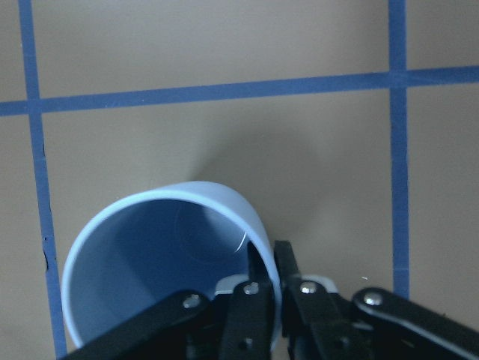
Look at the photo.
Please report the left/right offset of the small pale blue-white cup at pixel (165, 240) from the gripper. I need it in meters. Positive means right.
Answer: -0.062
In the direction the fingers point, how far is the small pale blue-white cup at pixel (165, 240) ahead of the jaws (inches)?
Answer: 2.2
